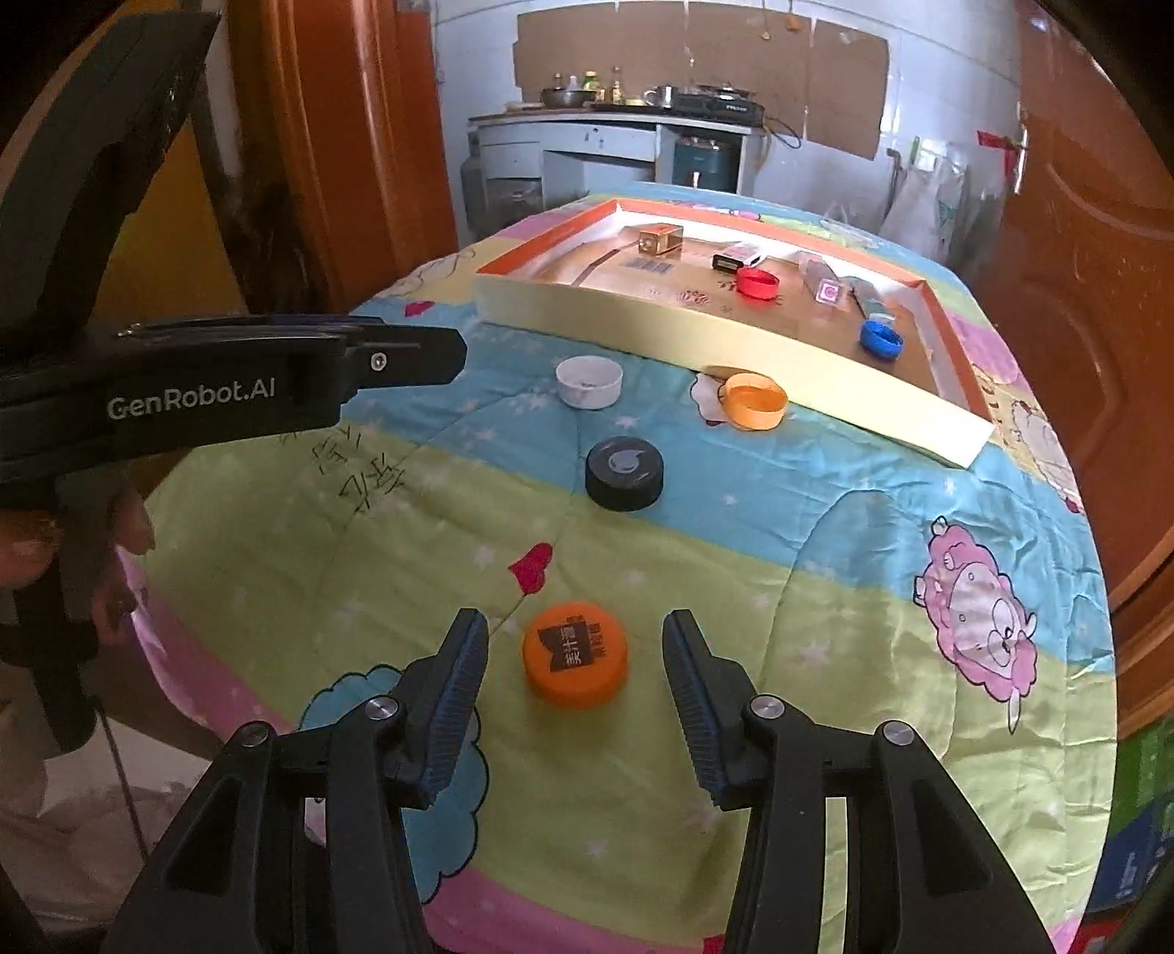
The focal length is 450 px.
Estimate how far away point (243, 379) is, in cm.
6.2
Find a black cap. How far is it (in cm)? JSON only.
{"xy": [624, 472], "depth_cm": 16.3}
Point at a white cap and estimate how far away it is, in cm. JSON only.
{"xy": [589, 380], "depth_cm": 20.2}
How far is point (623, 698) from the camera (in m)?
0.122
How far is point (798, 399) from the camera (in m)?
0.202
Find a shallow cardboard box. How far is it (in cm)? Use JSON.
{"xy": [661, 323], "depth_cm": 21.1}
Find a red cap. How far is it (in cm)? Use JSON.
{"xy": [758, 283], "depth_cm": 25.9}
